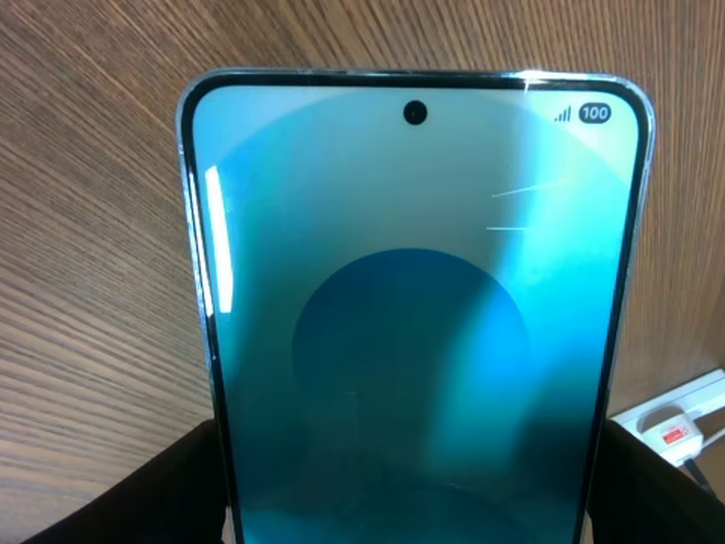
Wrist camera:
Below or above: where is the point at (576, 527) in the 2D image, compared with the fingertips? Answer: below
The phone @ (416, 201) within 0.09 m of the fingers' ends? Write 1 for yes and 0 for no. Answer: 1
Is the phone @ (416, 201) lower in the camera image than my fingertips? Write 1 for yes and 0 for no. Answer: 0
